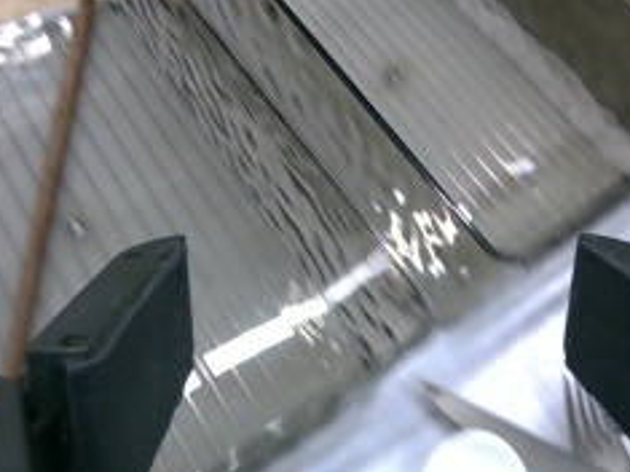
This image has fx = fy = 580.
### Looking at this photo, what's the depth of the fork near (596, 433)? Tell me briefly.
Along the camera's viewing axis, the fork near (596, 433) is 23.9 centimetres out.

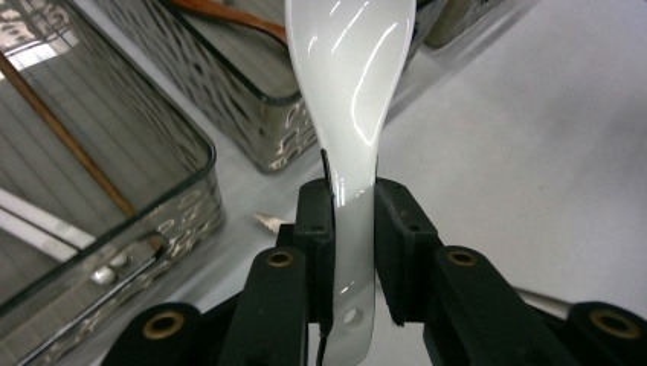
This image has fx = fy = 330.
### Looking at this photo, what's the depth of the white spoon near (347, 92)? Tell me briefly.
Along the camera's viewing axis, the white spoon near (347, 92) is 9.1 centimetres out.

